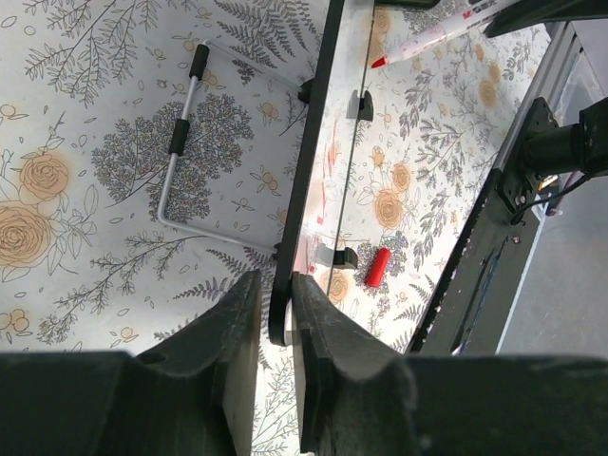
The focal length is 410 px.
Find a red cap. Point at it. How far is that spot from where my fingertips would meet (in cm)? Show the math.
Where the fingertips would meet: at (276, 284), depth ≈ 14.9 cm
Red cap: at (376, 271), depth ≈ 39.7 cm
Ahead = object depth − fingertip depth = 39.7 − 14.9 = 24.8 cm
Right of the fingertips ≈ 9.4 cm
Down from the fingertips ≈ 1.9 cm
Total distance = √(ahead² + right² + down²) = √(24.8² + 9.4² + 1.9²) = 26.6 cm
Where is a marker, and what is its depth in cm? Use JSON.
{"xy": [457, 24], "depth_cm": 18.7}
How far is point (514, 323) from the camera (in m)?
0.536
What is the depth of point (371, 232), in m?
0.409
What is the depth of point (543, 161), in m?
0.550
